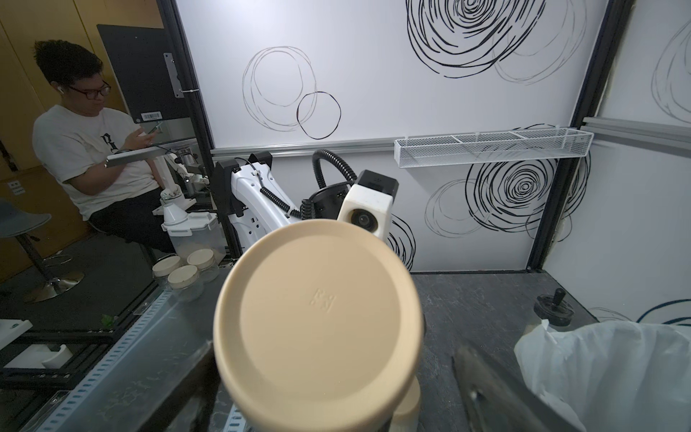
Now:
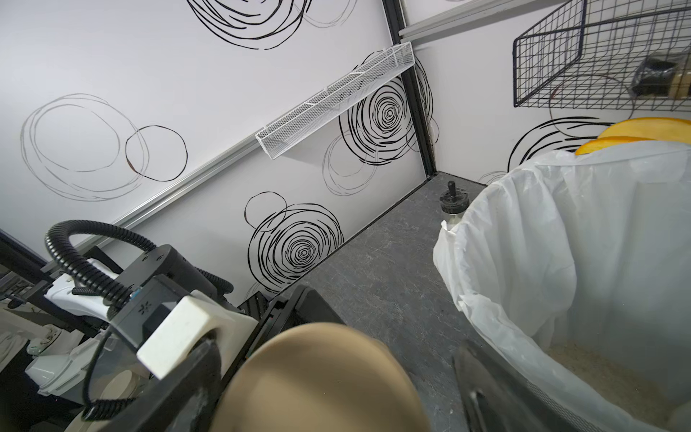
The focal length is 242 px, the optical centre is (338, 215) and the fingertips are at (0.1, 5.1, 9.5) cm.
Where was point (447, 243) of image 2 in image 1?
[544, 342]
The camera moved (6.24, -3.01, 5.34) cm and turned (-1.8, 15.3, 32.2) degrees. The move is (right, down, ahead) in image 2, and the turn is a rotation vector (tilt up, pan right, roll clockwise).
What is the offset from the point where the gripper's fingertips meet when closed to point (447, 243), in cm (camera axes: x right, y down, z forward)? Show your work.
Same point in image 1: (544, 342)
Lens distortion: small, but non-square pixels can throw off triangulation
Depth by eye ~ 28.6 cm
Right of the camera ~ 13.0 cm
Down from the camera ~ 3.1 cm
Offset = (right, down, depth) - fingertips = (13.0, 3.1, 28.6) - (0.1, 5.1, 9.5) = (12.9, -2.0, 19.1) cm
Between the fingers? no
